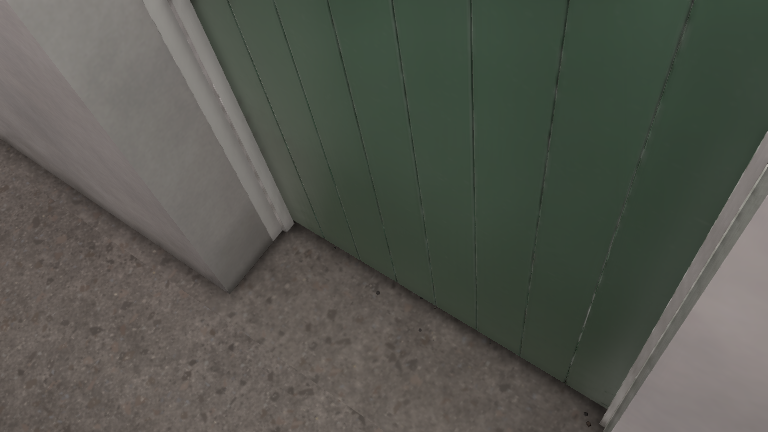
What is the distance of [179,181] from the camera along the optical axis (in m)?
1.252

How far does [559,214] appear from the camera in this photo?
901 millimetres

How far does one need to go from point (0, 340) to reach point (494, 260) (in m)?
1.121

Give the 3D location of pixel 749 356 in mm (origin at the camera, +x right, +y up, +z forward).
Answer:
(226, -87, 452)

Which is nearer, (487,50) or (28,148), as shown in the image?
(487,50)

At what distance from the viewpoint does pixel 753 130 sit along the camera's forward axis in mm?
602

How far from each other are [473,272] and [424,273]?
0.172 metres

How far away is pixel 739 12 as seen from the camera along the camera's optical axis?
1.716ft

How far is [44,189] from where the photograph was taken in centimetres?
177.3

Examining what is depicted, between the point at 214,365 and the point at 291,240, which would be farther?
the point at 291,240

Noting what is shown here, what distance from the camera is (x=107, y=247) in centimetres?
167.0

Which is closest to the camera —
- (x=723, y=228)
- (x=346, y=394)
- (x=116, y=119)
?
(x=723, y=228)

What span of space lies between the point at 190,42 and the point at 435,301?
2.290 feet

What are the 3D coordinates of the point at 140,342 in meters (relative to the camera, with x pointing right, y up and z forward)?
(-0.516, -0.268, 1.544)

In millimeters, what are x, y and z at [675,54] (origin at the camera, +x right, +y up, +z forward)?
(237, 131, 593)

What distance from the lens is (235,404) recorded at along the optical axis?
145.4cm

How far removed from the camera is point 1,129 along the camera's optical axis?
172.2 centimetres

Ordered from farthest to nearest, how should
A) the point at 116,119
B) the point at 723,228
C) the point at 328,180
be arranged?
the point at 328,180, the point at 116,119, the point at 723,228

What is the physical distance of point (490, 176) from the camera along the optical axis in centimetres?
93.2

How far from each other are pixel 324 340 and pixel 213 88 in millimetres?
575

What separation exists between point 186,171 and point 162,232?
26.4cm

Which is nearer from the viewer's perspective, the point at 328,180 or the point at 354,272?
the point at 328,180

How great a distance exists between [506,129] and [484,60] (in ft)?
0.341
